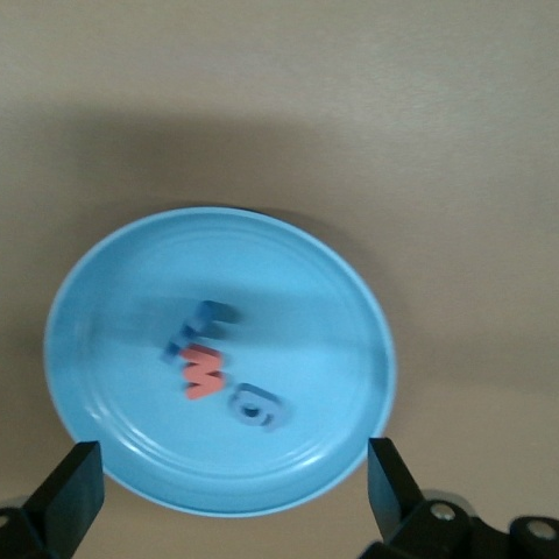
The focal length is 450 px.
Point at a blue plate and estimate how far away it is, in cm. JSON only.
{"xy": [295, 340], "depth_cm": 26.6}
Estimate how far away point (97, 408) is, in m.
0.28
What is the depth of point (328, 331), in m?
0.26
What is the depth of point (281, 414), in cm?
27.8
